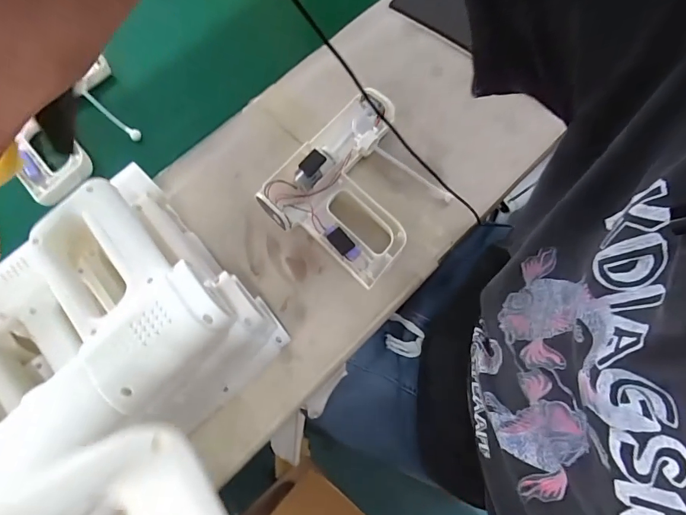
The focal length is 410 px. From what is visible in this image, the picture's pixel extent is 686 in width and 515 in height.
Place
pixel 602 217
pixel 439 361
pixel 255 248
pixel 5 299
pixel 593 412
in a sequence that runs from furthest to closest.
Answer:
pixel 439 361 → pixel 255 248 → pixel 5 299 → pixel 602 217 → pixel 593 412

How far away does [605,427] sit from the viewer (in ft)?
0.898

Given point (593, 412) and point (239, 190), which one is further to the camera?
point (239, 190)

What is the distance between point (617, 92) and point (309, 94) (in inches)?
16.57

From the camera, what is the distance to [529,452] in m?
0.366

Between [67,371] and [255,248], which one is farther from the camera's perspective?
[255,248]

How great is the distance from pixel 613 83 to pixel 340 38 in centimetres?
45.2

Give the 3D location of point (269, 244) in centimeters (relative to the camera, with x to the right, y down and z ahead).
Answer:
(-9.3, -1.6, 50.5)

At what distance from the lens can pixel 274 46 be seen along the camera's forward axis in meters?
0.613

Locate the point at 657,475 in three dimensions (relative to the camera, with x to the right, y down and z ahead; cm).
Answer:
(17.1, 11.9, 23.2)

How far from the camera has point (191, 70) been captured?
630 mm

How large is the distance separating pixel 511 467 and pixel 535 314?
139 millimetres

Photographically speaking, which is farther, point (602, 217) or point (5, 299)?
point (5, 299)

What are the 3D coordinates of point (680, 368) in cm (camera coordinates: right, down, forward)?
(17.7, 5.8, 22.5)

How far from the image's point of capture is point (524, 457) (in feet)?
1.202

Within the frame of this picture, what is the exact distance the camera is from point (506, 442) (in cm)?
38.3

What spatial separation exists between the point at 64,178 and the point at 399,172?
44.8cm

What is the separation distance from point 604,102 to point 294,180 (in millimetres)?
328

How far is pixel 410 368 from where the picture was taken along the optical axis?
1.992ft

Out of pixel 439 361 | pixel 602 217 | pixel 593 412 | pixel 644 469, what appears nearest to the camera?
pixel 644 469

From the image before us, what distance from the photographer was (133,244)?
332 millimetres

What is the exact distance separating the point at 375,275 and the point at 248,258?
15.9 cm

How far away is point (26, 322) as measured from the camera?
0.399 metres
